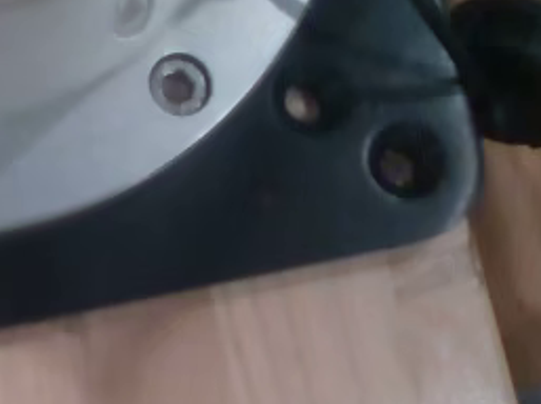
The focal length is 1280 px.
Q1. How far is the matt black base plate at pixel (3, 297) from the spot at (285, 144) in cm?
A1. 4.4

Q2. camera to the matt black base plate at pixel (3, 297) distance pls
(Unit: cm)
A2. 16.1

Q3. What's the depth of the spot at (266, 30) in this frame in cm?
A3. 17.7

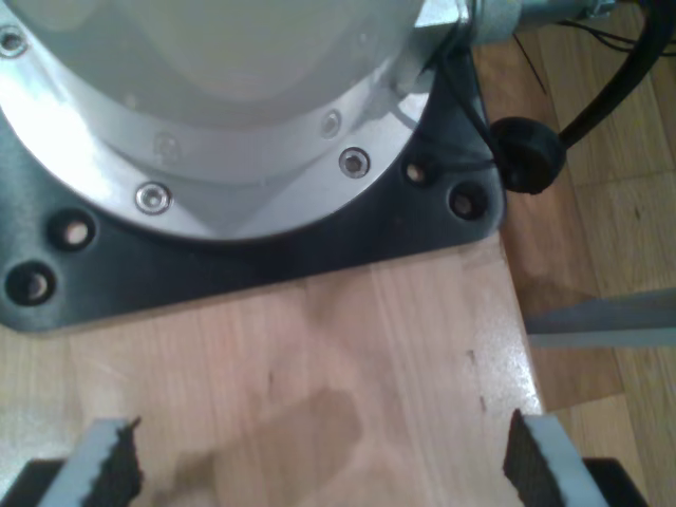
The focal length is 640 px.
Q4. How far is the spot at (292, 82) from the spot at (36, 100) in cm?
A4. 6.4

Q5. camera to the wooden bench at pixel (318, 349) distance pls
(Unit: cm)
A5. 18.7

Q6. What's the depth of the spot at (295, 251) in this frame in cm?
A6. 16.5

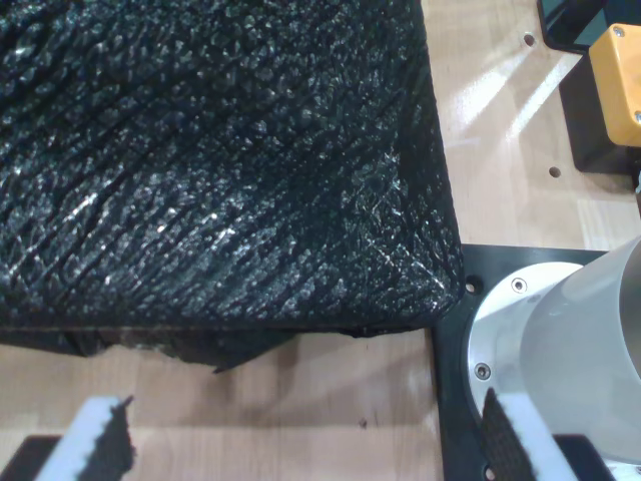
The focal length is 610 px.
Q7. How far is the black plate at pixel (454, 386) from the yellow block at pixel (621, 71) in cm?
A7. 19.6

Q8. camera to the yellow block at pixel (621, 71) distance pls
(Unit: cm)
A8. 34.1

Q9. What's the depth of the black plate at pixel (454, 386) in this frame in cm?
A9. 32.2

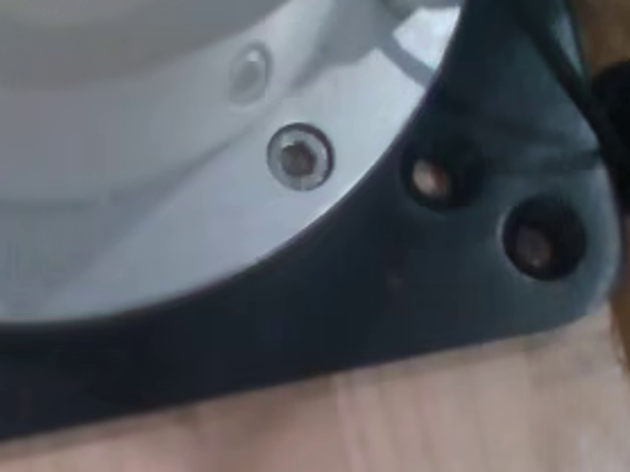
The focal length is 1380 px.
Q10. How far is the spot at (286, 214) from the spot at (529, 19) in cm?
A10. 4.7

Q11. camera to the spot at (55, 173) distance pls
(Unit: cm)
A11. 11.8

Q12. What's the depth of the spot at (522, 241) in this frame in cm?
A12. 20.0

